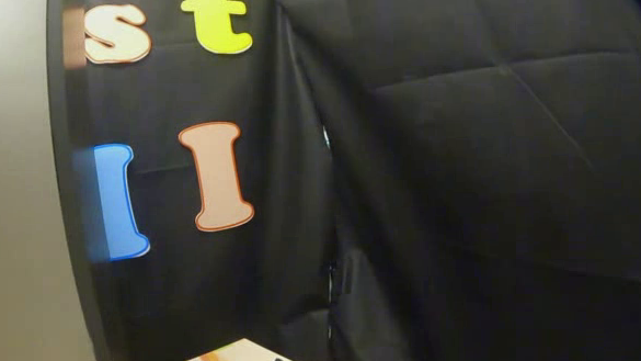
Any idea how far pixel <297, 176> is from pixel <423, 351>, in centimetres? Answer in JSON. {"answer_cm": 64}
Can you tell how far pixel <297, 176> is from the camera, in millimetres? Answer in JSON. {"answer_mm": 1004}
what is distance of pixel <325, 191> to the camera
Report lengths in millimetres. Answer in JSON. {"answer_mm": 1007}
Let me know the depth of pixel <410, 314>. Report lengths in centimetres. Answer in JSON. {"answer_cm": 81}
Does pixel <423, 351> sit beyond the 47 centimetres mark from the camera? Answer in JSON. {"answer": true}
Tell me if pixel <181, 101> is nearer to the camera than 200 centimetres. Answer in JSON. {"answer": true}
